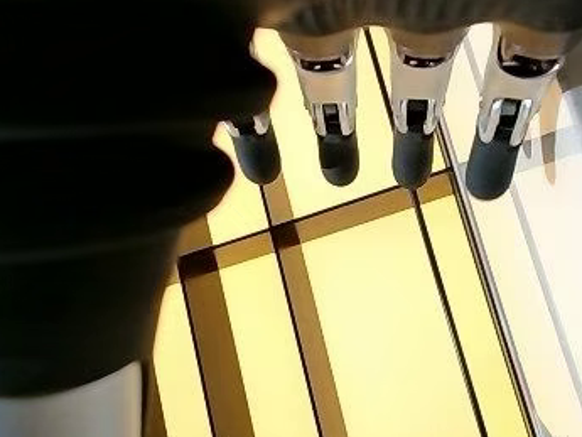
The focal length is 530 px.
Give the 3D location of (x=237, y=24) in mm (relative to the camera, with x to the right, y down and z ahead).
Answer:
(-6, -21, 67)

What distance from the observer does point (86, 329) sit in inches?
2.64

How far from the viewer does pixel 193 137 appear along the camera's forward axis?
0.068 meters

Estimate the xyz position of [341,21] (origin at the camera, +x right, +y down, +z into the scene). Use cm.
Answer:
(0.8, -2.9, 8.6)

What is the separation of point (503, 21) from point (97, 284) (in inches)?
2.70

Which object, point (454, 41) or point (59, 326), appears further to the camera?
point (454, 41)

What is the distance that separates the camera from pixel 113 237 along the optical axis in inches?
2.50

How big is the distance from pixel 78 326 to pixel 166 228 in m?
0.016

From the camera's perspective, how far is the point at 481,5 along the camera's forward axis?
78 millimetres

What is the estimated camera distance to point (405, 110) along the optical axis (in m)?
0.163

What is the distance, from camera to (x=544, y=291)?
0.183 meters

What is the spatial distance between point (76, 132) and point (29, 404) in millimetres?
35

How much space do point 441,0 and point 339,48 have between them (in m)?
0.044

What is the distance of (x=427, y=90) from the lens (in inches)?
5.92

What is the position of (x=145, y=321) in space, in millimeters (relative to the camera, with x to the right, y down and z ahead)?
(-20, 14, 74)

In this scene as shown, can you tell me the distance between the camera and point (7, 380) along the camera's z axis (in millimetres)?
67

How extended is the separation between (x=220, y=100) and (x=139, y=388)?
4.3 centimetres

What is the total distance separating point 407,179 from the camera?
187mm
